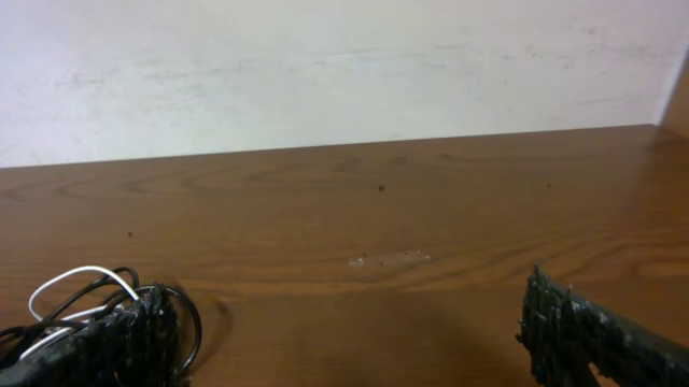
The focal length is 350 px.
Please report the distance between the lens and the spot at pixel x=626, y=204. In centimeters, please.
The spot at pixel x=626, y=204 sits about 40.2 centimeters away.
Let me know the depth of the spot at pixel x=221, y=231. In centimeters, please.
I'd estimate 42.1 centimeters.
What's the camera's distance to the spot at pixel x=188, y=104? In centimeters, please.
The spot at pixel x=188, y=104 sits about 57.2 centimeters away.
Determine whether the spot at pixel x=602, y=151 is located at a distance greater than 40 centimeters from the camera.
Yes.
